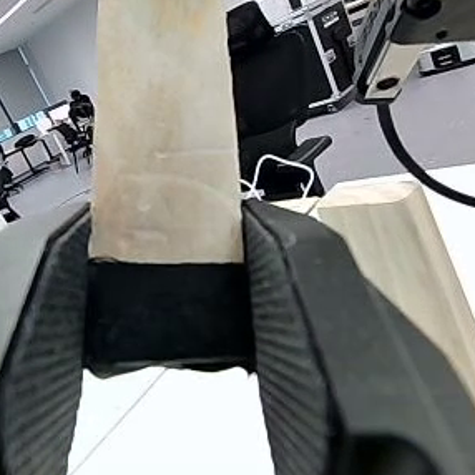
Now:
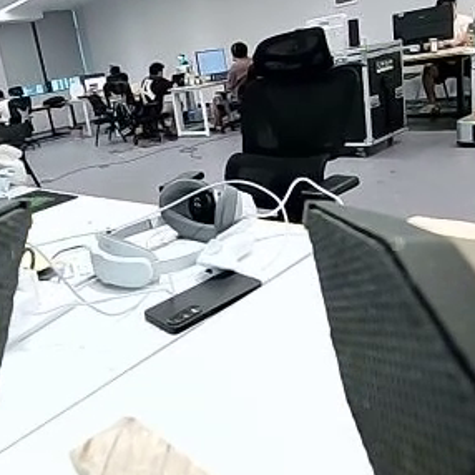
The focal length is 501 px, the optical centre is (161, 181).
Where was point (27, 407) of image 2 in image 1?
hidden
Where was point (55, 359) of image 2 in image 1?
hidden
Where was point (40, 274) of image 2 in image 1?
hidden
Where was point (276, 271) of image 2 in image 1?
hidden
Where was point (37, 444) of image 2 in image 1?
out of view
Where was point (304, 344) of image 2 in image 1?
hidden
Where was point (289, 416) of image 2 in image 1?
hidden
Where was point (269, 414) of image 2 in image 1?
hidden
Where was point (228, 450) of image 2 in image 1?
[246, 465]
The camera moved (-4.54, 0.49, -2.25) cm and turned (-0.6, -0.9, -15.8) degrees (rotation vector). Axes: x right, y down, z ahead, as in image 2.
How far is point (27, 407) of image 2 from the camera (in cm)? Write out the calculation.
Match in image 1: hidden, so can't triangulate
Depth by eye ≈ 53.8 cm
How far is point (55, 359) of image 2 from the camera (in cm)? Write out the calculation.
Match in image 1: hidden, so can't triangulate
Depth by eye ≈ 62.6 cm
